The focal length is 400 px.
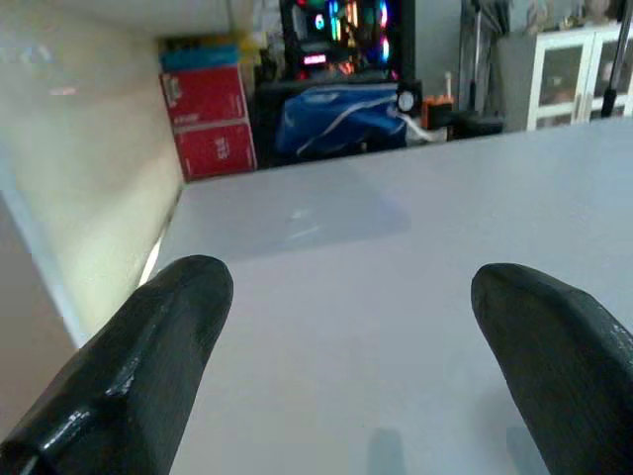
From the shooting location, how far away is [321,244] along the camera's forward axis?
44.4 cm

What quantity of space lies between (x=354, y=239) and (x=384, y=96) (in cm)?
57.4

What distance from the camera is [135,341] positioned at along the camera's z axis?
6.3cm

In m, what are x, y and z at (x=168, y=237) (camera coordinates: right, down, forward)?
(-0.195, 0.000, 0.518)

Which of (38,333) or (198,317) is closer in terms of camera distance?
(198,317)

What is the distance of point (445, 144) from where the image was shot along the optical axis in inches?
32.89

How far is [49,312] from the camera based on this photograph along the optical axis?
245 mm

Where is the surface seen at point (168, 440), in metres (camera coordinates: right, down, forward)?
(-0.027, 0.036, 0.071)

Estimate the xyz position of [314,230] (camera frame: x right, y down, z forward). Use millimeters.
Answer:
(-8, -10, 488)

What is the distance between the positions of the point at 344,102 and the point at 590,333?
88.9cm

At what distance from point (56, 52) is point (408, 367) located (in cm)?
36.7

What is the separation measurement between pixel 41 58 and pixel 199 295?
0.32m

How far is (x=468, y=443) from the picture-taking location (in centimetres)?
20.8

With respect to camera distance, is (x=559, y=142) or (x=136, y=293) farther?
(x=559, y=142)

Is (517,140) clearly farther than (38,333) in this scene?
Yes

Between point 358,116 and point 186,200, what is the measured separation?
17.03 inches

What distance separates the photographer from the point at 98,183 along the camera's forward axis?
14.17 inches

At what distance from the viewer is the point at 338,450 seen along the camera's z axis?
0.696ft

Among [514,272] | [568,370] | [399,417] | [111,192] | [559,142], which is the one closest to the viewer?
[568,370]

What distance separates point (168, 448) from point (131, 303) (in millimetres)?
27

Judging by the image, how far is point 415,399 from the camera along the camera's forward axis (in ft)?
0.78

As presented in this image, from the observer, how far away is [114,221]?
0.38m

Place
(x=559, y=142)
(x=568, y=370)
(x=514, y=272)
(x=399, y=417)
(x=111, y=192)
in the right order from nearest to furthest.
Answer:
(x=568, y=370)
(x=514, y=272)
(x=399, y=417)
(x=111, y=192)
(x=559, y=142)
